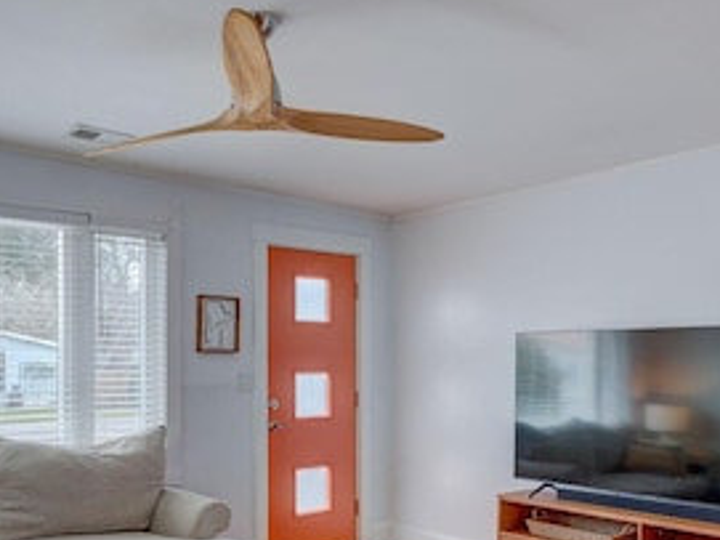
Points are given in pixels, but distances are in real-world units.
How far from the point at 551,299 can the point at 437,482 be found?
140 cm

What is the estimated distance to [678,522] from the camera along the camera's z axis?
11.2 feet

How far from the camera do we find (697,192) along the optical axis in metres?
4.02

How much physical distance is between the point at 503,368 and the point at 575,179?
115 cm

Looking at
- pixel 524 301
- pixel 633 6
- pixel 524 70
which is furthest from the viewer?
pixel 524 301

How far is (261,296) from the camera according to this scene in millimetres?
4422

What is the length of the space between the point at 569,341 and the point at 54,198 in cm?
280

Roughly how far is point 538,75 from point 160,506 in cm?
243

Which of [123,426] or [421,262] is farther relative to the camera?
[421,262]

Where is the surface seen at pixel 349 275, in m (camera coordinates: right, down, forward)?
(-0.11, 0.07, 5.07)

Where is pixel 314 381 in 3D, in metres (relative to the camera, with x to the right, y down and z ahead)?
(-0.32, 0.76, 4.76)

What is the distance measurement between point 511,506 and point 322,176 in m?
2.11

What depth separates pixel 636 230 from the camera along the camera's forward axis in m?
4.20

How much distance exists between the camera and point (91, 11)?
2.26m

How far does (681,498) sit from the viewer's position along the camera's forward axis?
3.53 m

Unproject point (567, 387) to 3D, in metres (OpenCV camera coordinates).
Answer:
(1.05, 0.65, 4.00)

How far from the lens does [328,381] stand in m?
4.84

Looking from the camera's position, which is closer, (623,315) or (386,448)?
(623,315)

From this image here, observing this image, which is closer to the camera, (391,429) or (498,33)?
(498,33)

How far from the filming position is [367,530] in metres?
4.84

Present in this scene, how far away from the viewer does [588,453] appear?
388 centimetres

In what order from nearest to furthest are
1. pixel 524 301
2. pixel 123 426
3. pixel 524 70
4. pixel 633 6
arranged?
pixel 633 6 → pixel 524 70 → pixel 123 426 → pixel 524 301

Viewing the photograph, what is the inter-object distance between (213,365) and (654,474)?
2353 mm
